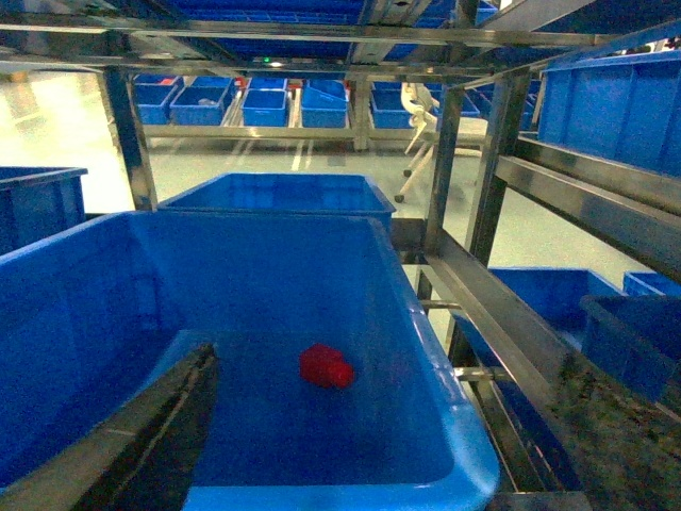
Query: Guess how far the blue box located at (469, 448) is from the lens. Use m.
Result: That's 0.163m.
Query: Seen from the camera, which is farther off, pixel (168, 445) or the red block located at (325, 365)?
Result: The red block located at (325, 365) is further.
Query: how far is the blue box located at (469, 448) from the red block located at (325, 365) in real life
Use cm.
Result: Just about 31.0cm.
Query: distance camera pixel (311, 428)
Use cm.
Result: The camera is 41.1cm from pixel (311, 428).
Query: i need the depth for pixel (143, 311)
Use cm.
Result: Maybe 55.3cm.
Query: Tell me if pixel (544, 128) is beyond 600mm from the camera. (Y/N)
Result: Y
